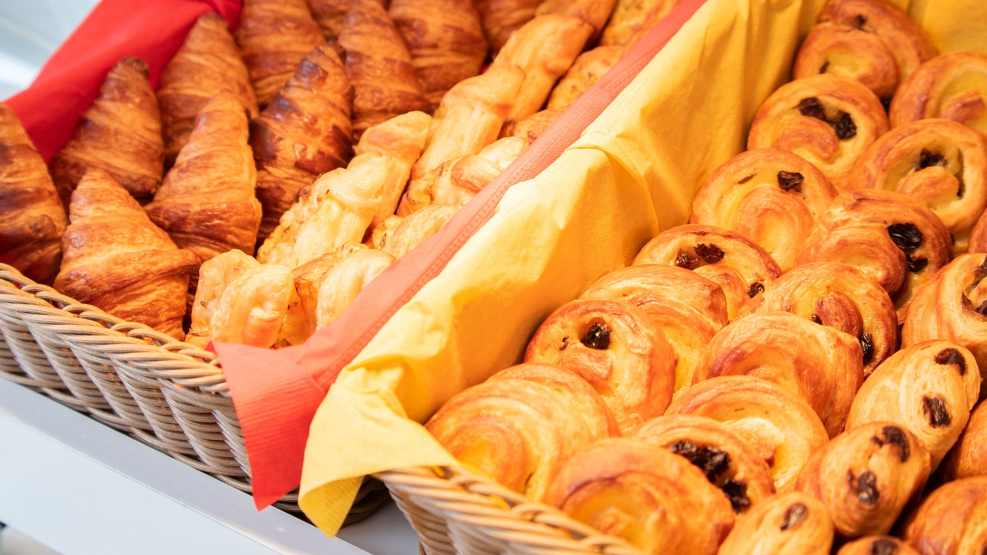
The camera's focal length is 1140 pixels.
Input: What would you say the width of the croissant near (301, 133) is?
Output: 5 cm
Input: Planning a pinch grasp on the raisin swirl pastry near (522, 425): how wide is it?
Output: 6 cm
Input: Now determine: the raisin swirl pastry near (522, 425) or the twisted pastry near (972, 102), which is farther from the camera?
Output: the twisted pastry
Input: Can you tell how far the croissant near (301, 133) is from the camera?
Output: 58 cm
